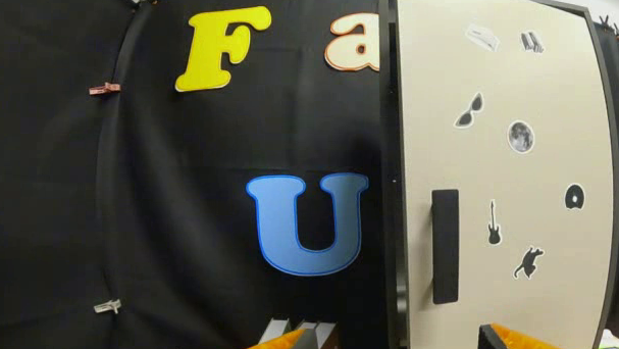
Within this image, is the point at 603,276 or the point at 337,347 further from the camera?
the point at 337,347

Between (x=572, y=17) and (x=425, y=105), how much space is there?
0.348m

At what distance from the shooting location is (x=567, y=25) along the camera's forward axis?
33.6 cm

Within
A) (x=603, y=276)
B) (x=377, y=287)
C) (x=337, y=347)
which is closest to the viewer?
(x=603, y=276)

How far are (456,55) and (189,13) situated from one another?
86.4 centimetres

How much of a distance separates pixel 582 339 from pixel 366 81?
813 mm

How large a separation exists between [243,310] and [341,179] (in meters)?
0.485

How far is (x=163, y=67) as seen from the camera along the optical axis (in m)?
0.835

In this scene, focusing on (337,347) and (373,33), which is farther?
(373,33)

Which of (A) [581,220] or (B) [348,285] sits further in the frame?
(B) [348,285]

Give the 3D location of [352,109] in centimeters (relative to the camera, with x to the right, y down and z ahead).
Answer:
(10.5, -18.8, 81.3)

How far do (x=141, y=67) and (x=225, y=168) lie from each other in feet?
1.434

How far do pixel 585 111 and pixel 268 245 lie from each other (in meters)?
0.761

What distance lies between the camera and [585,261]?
32.0 centimetres

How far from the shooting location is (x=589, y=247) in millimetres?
321

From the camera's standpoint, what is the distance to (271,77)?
836mm

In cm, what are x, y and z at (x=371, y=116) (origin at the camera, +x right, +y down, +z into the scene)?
(15.4, -16.7, 80.6)

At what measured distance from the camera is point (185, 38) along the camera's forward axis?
0.846 metres

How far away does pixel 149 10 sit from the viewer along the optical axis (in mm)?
834

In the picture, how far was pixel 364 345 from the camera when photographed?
0.781 meters

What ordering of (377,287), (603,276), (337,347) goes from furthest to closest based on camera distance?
1. (377,287)
2. (337,347)
3. (603,276)

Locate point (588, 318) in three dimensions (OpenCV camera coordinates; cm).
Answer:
(41.0, 26.2, 31.5)

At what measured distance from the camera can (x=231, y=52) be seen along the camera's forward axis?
83.6cm
